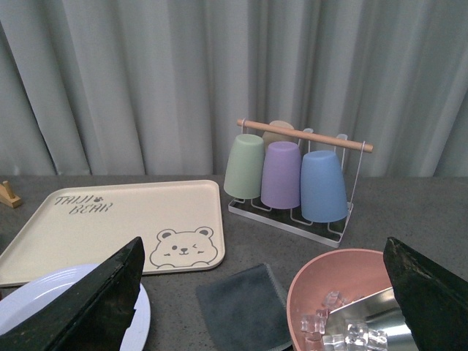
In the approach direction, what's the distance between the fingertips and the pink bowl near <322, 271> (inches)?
Something like 7.3 inches.
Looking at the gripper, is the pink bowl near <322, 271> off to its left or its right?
It's right for the pink bowl near <322, 271>.
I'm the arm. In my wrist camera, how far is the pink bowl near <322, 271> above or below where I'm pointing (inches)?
Roughly 8.5 inches down.
